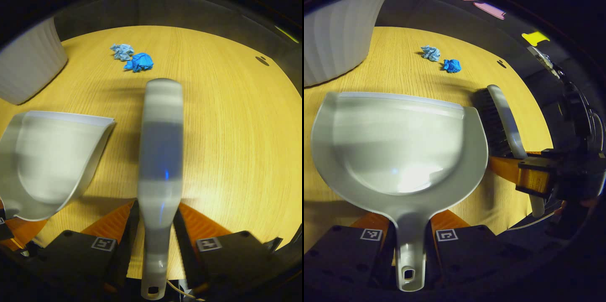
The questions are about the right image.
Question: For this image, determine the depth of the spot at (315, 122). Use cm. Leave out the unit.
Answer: 7.6

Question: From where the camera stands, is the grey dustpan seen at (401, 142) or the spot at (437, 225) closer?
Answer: spot at (437, 225)

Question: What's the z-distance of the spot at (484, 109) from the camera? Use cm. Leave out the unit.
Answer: 25.2

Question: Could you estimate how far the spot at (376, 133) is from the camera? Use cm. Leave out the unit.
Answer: 13.5

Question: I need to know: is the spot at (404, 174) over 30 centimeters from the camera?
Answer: No

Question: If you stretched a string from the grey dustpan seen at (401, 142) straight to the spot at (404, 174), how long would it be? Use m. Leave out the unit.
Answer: 0.044

